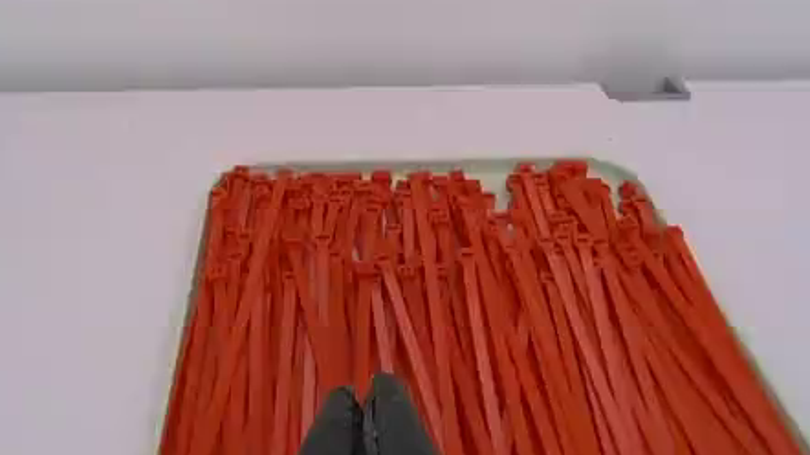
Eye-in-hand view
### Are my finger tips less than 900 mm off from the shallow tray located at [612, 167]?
Yes.

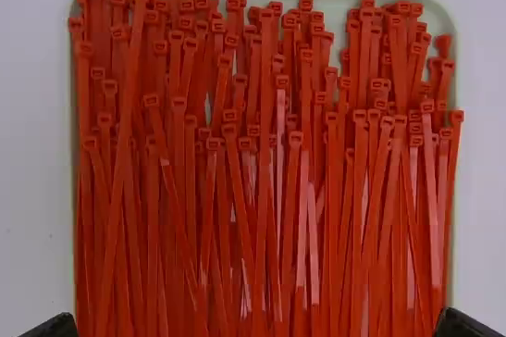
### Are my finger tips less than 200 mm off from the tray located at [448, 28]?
No.

